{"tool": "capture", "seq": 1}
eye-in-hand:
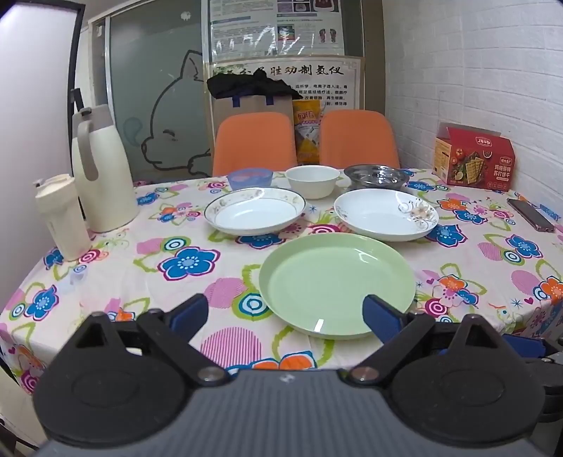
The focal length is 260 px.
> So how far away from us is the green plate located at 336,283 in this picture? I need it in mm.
Approx. 310 mm
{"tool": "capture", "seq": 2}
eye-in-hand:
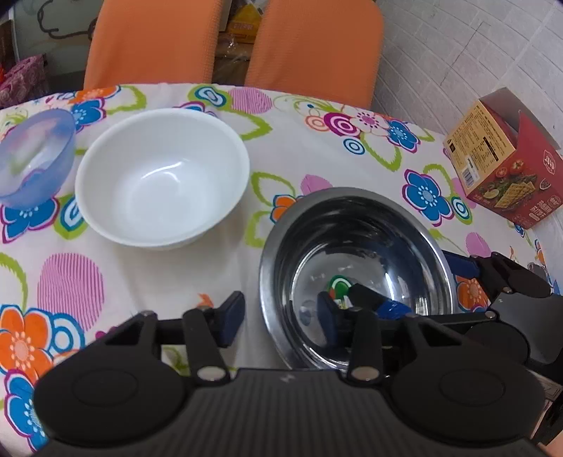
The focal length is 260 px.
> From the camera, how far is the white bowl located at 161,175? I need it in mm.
Approx. 195 mm
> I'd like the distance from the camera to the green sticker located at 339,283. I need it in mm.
Approx. 181 mm
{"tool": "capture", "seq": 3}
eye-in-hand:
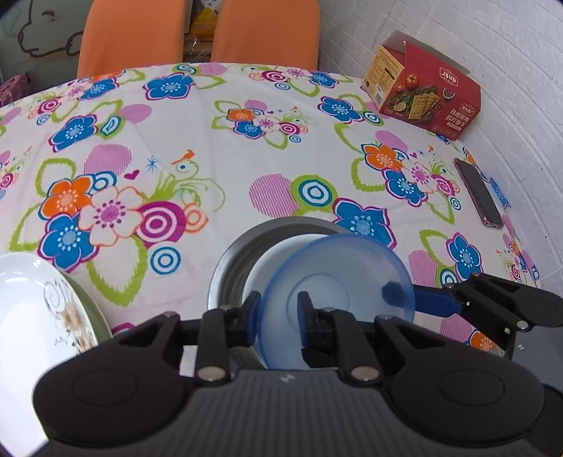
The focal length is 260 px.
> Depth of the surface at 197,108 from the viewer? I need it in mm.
Approx. 320 mm
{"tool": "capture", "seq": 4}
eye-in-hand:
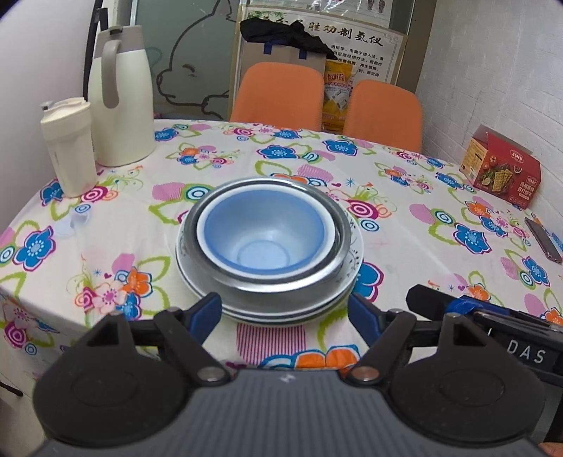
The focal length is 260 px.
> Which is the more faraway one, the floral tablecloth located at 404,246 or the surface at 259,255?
The floral tablecloth located at 404,246
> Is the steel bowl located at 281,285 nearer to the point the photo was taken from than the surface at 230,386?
Nope
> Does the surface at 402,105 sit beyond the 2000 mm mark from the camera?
Nope
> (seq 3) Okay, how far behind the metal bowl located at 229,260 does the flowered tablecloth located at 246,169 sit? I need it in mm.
Approx. 108 mm
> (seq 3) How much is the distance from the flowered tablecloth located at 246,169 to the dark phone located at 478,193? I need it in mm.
Approx. 424 mm
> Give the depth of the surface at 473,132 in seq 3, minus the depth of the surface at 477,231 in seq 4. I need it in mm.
72 mm
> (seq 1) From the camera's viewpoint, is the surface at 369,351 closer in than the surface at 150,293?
Yep
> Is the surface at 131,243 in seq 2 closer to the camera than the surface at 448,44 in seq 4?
Yep
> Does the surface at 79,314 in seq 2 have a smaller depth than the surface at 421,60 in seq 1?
Yep
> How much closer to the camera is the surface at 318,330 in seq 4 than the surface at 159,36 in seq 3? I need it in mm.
331 mm
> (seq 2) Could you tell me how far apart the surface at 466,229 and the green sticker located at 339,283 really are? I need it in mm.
Approx. 222 mm
